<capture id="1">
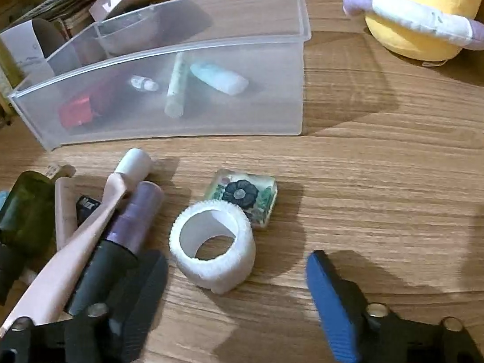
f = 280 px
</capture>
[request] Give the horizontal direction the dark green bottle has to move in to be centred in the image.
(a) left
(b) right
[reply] b
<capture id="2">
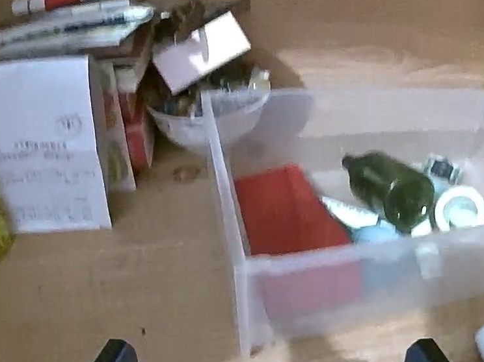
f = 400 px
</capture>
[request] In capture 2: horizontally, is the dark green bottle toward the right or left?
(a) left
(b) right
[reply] b
